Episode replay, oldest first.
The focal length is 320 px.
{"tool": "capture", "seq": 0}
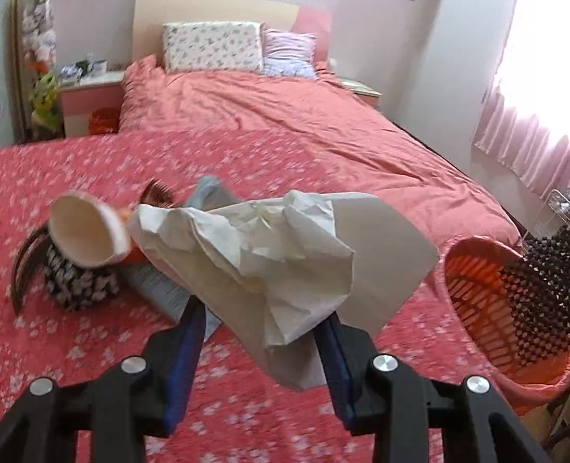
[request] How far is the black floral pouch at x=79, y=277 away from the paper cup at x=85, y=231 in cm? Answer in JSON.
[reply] {"value_cm": 3.5}
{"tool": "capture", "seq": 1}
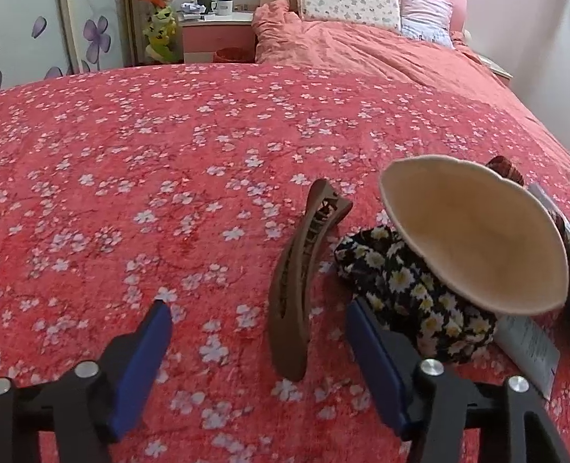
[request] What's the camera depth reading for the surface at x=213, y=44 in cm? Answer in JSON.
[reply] {"value_cm": 158.7}
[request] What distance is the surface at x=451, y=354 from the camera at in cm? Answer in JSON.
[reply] {"value_cm": 11.4}
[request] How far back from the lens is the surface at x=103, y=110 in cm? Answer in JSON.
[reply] {"value_cm": 25.7}
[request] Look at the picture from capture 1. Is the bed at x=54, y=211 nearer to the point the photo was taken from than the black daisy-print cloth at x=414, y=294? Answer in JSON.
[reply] {"value": false}
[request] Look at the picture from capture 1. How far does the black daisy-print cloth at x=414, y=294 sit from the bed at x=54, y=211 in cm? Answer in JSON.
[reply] {"value_cm": 21.2}
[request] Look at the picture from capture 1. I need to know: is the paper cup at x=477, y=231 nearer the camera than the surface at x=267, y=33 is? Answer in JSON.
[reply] {"value": true}
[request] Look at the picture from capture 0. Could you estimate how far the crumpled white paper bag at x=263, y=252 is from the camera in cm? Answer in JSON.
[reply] {"value_cm": 10.4}
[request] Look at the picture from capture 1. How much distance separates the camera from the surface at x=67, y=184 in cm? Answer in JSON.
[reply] {"value_cm": 18.9}
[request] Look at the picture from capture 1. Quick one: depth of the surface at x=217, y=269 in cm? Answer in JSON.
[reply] {"value_cm": 16.3}
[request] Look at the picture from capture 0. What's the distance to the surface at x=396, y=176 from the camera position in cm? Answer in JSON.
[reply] {"value_cm": 114.3}
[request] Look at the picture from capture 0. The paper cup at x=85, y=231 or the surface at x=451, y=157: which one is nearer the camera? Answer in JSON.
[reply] {"value": "paper cup at x=85, y=231"}
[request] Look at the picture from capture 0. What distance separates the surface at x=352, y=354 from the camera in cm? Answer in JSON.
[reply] {"value_cm": 8.5}
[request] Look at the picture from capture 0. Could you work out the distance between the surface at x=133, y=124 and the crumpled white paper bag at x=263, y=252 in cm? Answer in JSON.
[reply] {"value_cm": 129.1}
